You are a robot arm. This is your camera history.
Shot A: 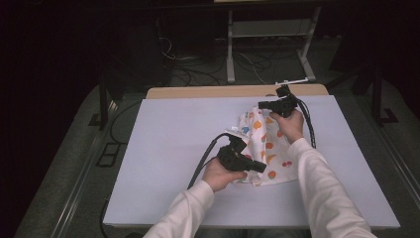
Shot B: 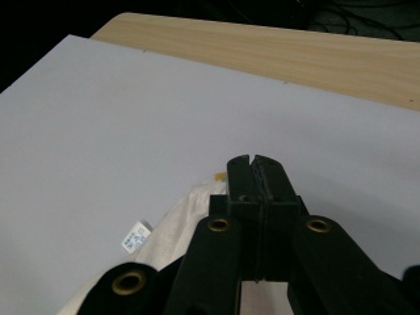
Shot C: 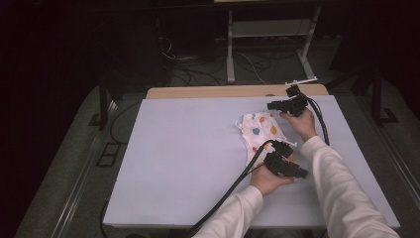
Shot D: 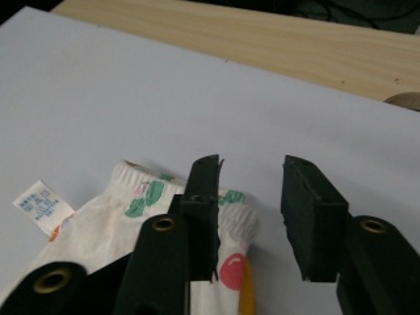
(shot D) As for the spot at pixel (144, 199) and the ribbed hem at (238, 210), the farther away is the spot at pixel (144, 199).
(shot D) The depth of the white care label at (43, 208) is 17.8 centimeters.
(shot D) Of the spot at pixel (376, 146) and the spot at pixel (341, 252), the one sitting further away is the spot at pixel (376, 146).
